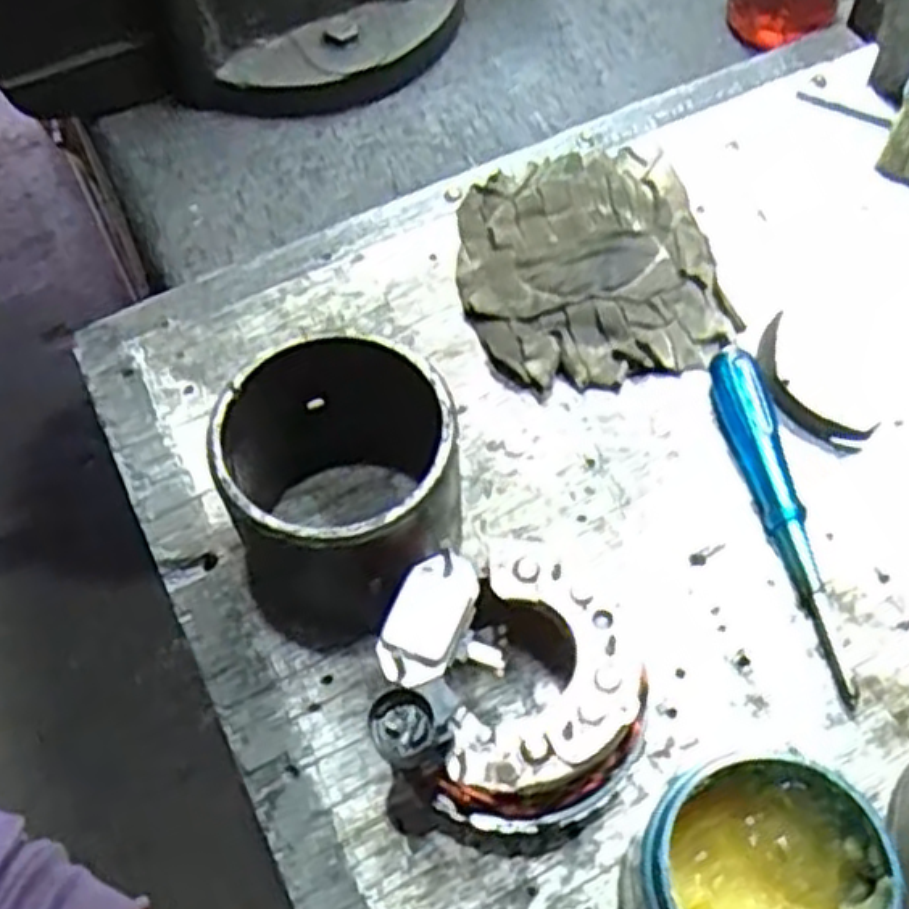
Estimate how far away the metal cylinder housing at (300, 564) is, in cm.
50.0
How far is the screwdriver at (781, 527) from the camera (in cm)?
53.6
